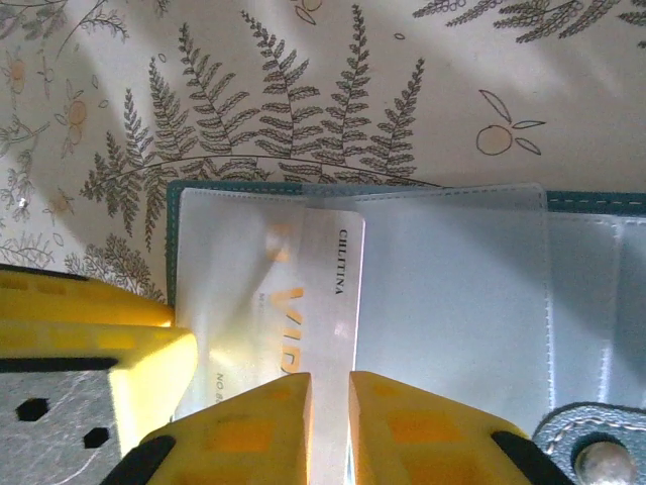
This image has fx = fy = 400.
### Which would the camera see as farther away: the spot at pixel (79, 463) or the spot at pixel (282, 266)?
The spot at pixel (282, 266)

### If you measured straight from the spot at pixel (196, 212) to the spot at pixel (252, 361) with a ruler, what would you get?
Approximately 0.054m

### Estimate the camera's range to the spot at pixel (615, 33).
Approximately 0.090m

### Let me know the depth of the spot at pixel (210, 365).
Approximately 0.135m

### Need depth of the spot at pixel (252, 361) from the camera.
Approximately 0.127m

